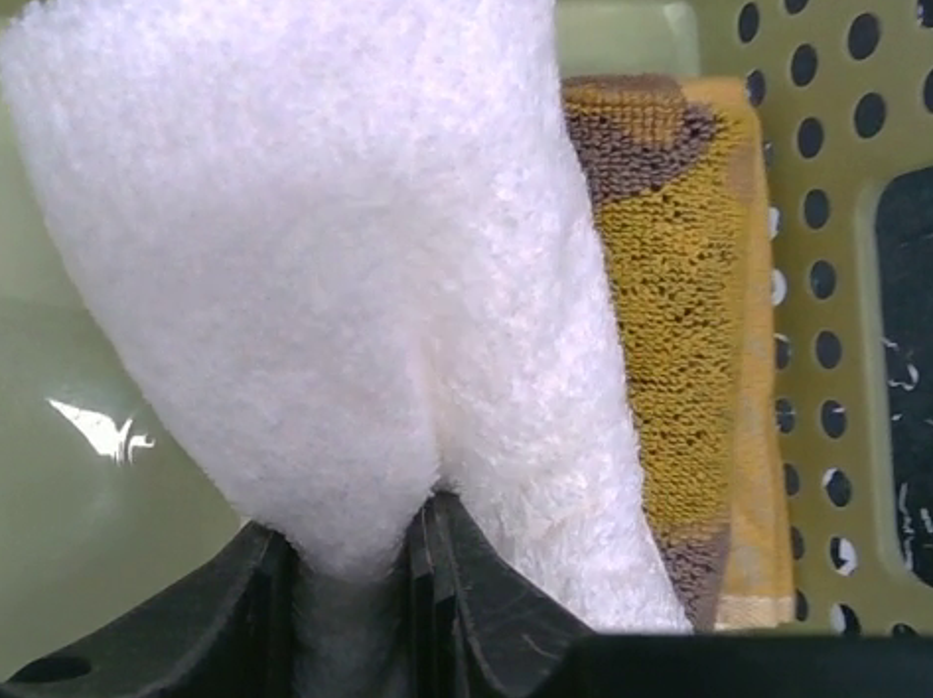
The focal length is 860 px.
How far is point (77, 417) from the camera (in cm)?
18.5
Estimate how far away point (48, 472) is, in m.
0.185
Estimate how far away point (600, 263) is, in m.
0.138
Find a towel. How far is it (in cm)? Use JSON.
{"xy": [285, 99], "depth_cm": 9.9}
